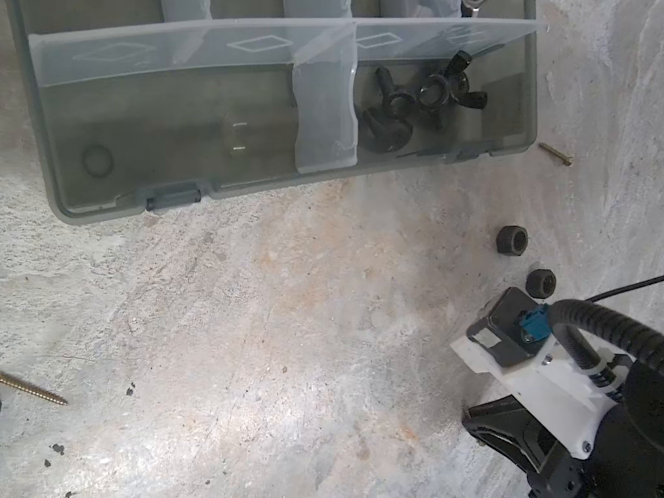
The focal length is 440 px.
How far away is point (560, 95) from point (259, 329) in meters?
0.320

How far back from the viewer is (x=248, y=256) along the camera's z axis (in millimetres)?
264

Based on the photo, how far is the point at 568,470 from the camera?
0.929 feet

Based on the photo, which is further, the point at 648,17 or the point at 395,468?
the point at 648,17

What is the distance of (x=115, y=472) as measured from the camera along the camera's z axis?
8.48 inches

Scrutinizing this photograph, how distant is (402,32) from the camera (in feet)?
0.866

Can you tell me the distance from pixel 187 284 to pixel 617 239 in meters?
0.429

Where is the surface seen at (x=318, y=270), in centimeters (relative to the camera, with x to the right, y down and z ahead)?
(-1.1, 1.5, 29.5)

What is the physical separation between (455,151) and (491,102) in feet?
0.259

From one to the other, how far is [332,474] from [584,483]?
14.8cm

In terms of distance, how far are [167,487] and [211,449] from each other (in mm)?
33

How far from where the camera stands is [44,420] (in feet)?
0.637

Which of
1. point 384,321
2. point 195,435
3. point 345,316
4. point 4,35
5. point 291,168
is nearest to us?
point 4,35

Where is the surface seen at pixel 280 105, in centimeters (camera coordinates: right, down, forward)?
(-3.3, -7.8, 27.3)

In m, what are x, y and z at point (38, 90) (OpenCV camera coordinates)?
(-0.112, -0.057, 0.155)

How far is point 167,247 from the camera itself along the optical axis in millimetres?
234

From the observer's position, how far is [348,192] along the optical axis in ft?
1.007

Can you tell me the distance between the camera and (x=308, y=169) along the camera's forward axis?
0.268 m

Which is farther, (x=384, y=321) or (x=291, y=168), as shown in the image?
(x=384, y=321)

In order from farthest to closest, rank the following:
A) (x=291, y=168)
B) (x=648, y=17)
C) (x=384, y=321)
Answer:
(x=648, y=17), (x=384, y=321), (x=291, y=168)

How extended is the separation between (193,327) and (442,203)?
0.683 feet

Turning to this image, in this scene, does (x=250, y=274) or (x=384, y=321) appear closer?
(x=250, y=274)

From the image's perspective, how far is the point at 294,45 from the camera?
0.792 feet
